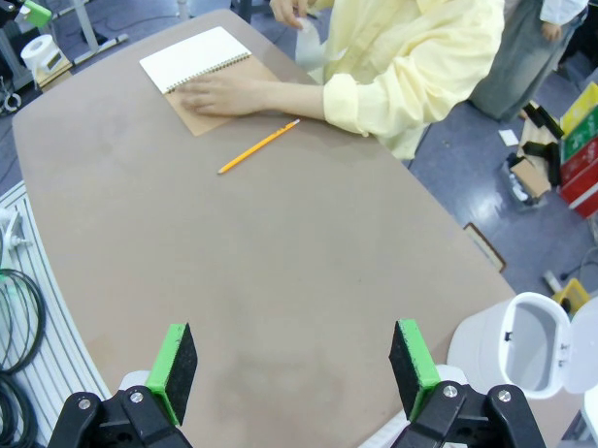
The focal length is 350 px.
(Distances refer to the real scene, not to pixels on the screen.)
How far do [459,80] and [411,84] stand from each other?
0.287 ft

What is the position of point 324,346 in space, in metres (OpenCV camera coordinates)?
(0.035, 0.167, 0.459)

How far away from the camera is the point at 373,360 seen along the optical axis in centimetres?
45.5

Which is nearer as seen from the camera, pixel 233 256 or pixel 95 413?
pixel 95 413

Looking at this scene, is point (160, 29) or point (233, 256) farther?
point (160, 29)

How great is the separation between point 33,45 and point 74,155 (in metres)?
0.534

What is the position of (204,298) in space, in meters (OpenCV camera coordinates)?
(-0.132, 0.103, 0.471)

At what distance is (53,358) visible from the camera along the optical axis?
521mm

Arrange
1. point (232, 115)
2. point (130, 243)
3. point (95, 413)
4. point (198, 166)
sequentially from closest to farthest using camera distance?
point (95, 413)
point (130, 243)
point (198, 166)
point (232, 115)

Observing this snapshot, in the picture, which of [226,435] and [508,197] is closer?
[226,435]

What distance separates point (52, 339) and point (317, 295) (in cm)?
51.6

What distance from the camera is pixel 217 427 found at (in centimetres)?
39.8

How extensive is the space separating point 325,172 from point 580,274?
6.324 feet

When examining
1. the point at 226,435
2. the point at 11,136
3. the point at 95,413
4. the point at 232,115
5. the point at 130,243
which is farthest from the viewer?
the point at 11,136

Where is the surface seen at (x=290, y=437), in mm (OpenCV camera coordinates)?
(-11, 278, 401)

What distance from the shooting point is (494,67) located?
1697mm

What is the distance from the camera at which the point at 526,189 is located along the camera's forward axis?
1621mm

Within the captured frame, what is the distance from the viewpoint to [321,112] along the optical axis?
0.578m

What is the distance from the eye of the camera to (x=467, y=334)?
0.429 metres

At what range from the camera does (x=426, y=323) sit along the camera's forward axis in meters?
0.484

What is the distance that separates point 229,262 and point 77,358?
364mm

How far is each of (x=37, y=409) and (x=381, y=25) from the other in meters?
0.993

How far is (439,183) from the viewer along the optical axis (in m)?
1.735
